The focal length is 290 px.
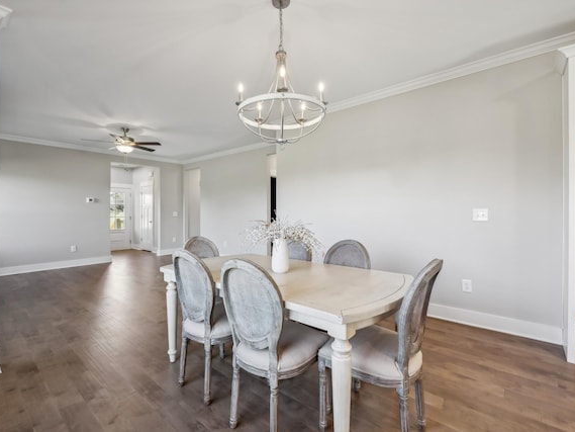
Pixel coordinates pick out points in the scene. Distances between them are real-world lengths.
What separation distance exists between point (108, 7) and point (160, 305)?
3.08 meters

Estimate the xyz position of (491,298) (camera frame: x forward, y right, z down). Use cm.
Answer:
(291, 198, 81)

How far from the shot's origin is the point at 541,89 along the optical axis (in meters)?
2.69

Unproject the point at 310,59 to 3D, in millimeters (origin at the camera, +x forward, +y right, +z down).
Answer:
(2782, 216, -1490)

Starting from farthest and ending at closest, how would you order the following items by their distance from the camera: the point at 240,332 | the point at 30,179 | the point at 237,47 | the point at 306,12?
1. the point at 30,179
2. the point at 237,47
3. the point at 306,12
4. the point at 240,332

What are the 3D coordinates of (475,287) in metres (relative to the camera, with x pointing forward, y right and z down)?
(3.00, 1.88, 0.72)

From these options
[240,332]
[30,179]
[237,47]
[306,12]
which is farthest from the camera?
[30,179]

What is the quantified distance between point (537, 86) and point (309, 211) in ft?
8.85

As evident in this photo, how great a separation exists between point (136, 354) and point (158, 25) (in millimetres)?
2664

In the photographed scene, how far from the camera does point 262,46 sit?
8.38 ft

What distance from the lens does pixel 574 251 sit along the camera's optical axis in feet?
7.52

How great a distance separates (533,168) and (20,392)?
4.37 metres

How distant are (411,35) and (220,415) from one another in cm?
313

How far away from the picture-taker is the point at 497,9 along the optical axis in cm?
218

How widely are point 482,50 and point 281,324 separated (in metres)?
3.00

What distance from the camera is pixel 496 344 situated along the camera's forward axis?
2614 millimetres

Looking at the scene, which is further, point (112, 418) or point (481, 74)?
point (481, 74)

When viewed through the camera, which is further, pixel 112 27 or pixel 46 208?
pixel 46 208

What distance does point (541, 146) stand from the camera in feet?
8.78

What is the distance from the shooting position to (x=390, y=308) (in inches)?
59.4

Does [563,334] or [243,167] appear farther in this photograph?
[243,167]

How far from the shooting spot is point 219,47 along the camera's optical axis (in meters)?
2.57

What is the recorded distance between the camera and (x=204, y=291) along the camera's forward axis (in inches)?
72.5
